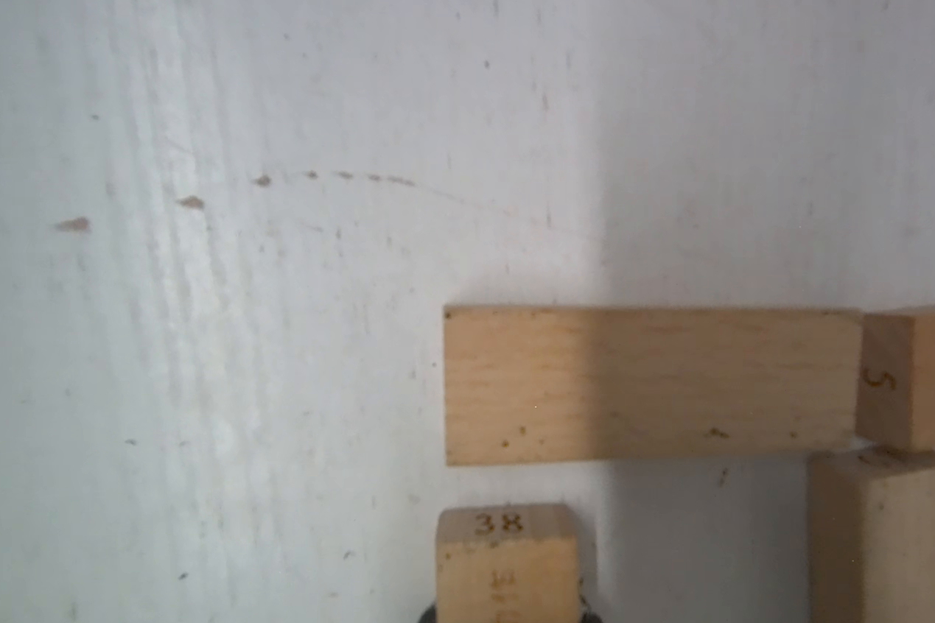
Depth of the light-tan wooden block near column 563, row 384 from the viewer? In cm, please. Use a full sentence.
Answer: From the lens, the light-tan wooden block near column 563, row 384 is about 8.3 centimetres away.
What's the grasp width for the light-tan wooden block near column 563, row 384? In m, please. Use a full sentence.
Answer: For the light-tan wooden block near column 563, row 384, the width is 0.024 metres.
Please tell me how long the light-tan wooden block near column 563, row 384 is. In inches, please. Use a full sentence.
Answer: The maximum extent of the light-tan wooden block near column 563, row 384 is roughly 2.9 inches.
